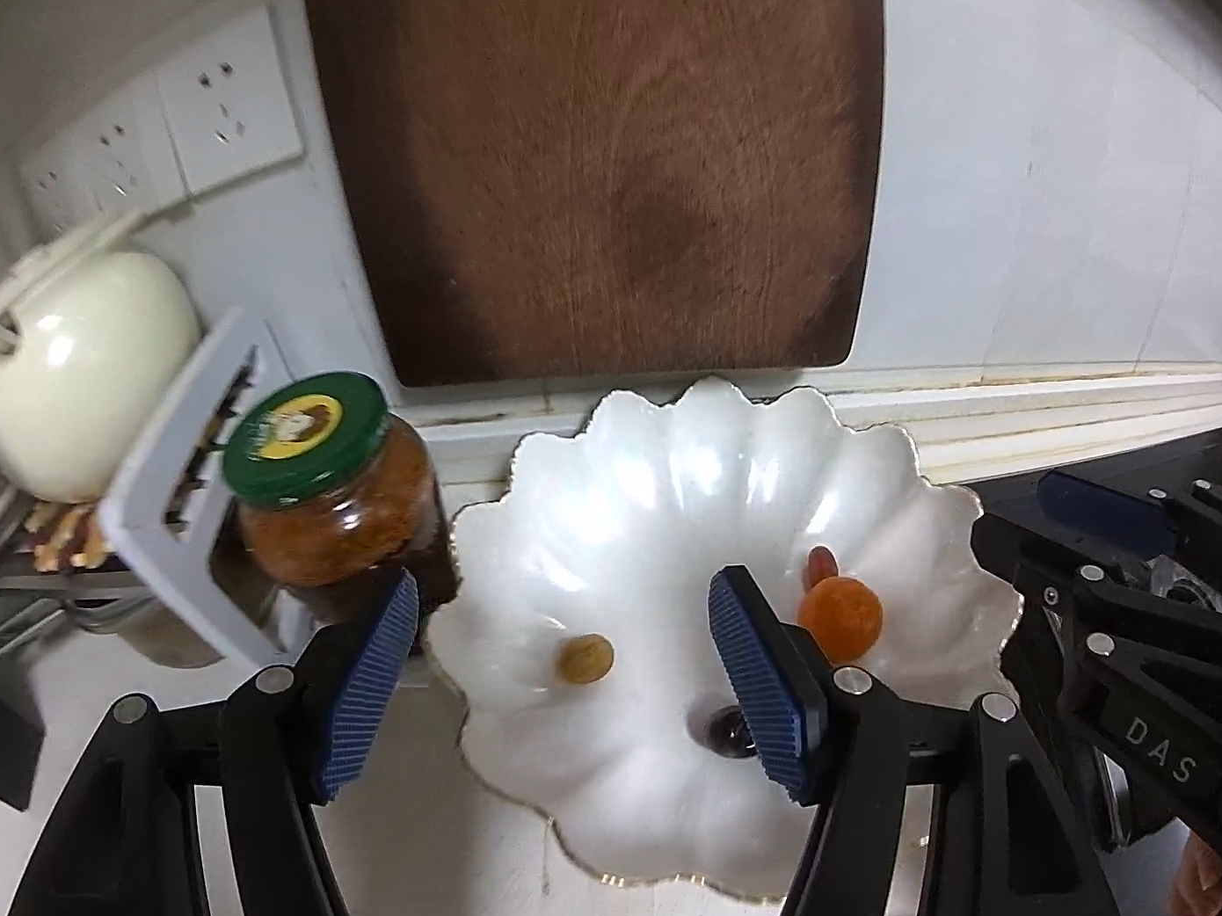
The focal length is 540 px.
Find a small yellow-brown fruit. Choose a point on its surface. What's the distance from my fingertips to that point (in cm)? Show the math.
Where the fingertips would meet: pixel (561, 575), depth ≈ 13.1 cm
Small yellow-brown fruit: pixel (586, 658), depth ≈ 24.6 cm
Ahead = object depth - fingertip depth = 24.6 - 13.1 = 11.5 cm
Right of the fingertips ≈ 1.2 cm
Down from the fingertips ≈ 7.4 cm
Distance = sqrt(ahead^2 + right^2 + down^2) = sqrt(11.5^2 + 1.2^2 + 7.4^2) = 13.7 cm
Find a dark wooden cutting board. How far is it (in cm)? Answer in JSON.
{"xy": [594, 103], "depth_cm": 20.6}
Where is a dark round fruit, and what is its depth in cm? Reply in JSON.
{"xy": [726, 726], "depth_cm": 22.5}
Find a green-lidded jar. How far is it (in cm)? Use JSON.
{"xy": [330, 486], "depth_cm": 19.9}
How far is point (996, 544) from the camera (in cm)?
11.5
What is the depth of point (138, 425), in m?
0.21
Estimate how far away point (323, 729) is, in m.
0.07
